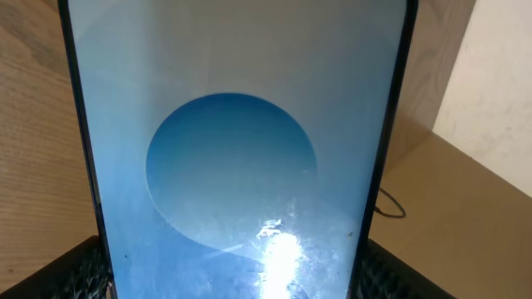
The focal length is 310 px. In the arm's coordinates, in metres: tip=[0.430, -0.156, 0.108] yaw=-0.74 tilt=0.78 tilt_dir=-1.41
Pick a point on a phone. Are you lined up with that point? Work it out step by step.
Phone: at (236, 70)
Where the gripper would land, going straight down: (230, 254)
Gap right in the picture ≈ 0.018 m
Gap up in the picture ≈ 0.050 m
Picture right, in the arm's axes = (cos(yaw), sin(yaw)) = (cos(-0.74), sin(-0.74)) = (0.738, -0.674)
Picture up, in the arm's axes = (-sin(yaw), cos(yaw)) = (0.674, 0.738)
Move = gap right × picture right + gap up × picture up = 0.018 × (0.738, -0.674) + 0.050 × (0.674, 0.738) = (0.047, 0.025) m
New position = tip + move = (0.430, -0.156) + (0.047, 0.025) = (0.477, -0.131) m
Distance to move = √(0.047² + 0.025²) = 0.053 m
Lined up (within 0.02 m)? 0.053 ≥ 0.02, so no
